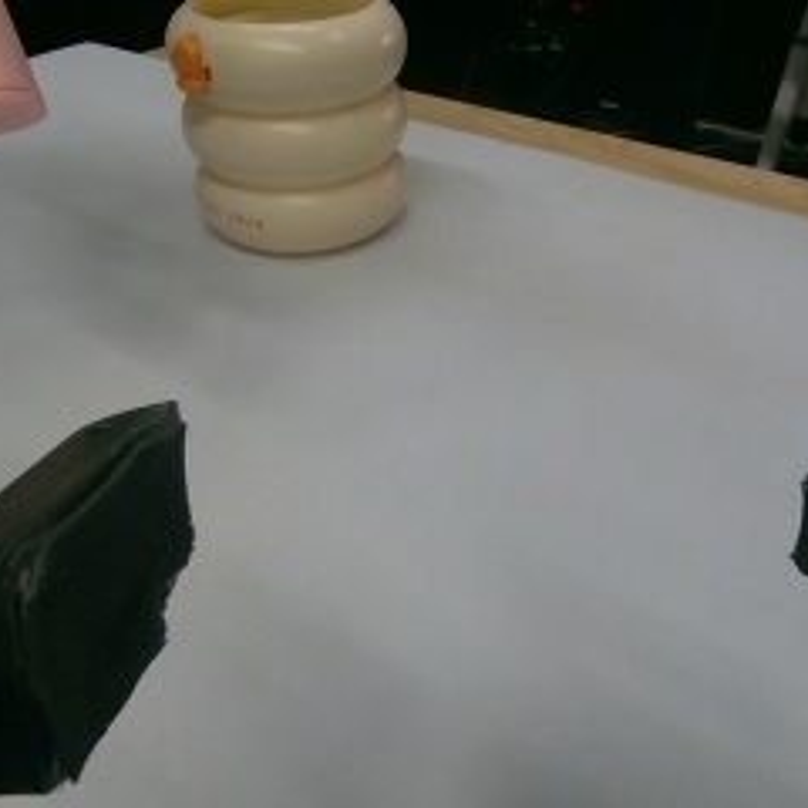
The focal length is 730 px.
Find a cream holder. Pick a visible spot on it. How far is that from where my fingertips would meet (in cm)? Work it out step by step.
Where the fingertips would meet: at (477, 446), depth ≈ 11.2 cm
Cream holder: at (284, 62), depth ≈ 28.0 cm
Forward = object depth - fingertip depth = 28.0 - 11.2 = 16.8 cm
Right of the fingertips ≈ -6.1 cm
Down from the fingertips ≈ -13.8 cm
Distance = sqrt(forward^2 + right^2 + down^2) = sqrt(16.8^2 + (-6.1)^2 + (-13.8)^2) = 22.6 cm
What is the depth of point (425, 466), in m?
0.240
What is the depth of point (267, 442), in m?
0.249
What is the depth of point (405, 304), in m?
0.311
